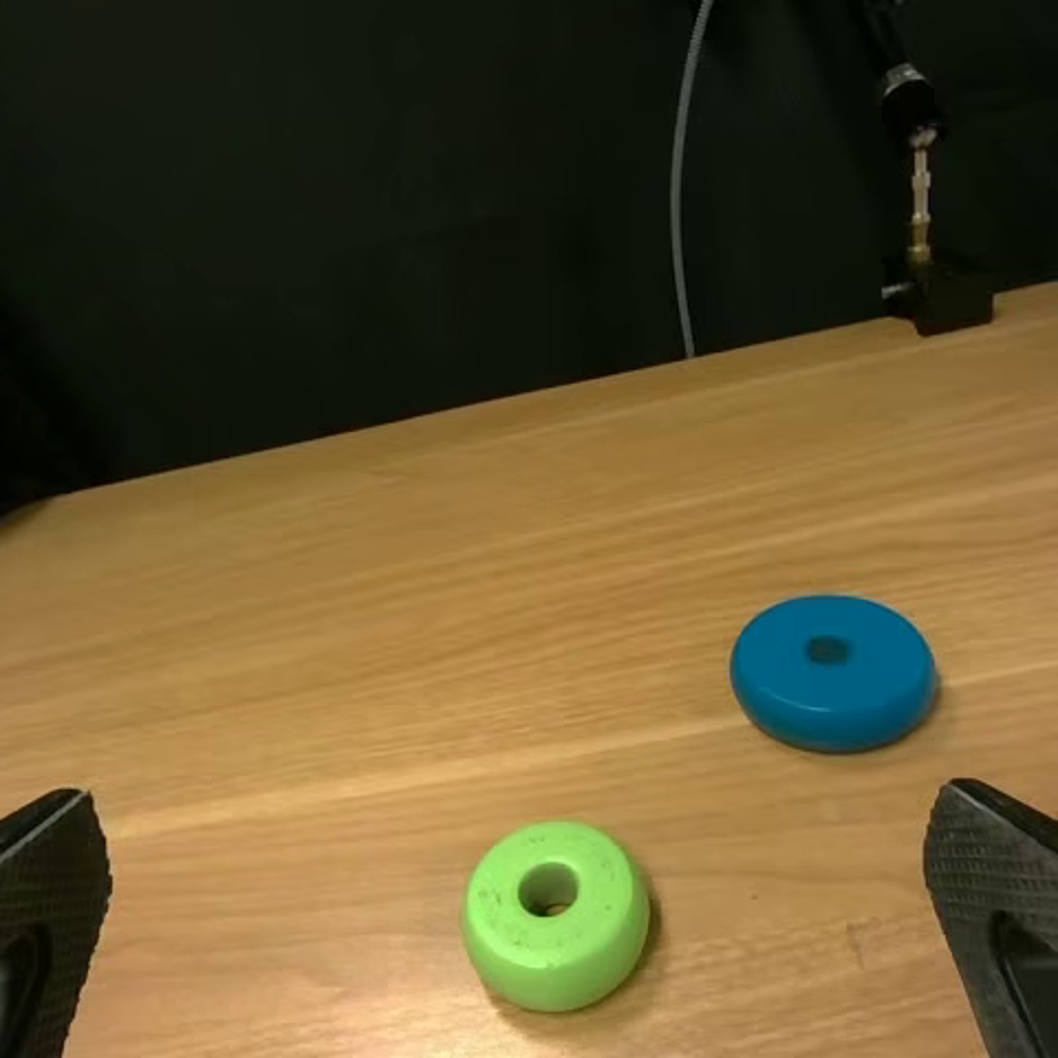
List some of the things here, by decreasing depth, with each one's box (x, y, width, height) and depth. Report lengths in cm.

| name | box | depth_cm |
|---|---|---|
| blue ring | [730, 595, 207, 157] | 28.7 |
| green ring | [463, 822, 187, 190] | 22.8 |

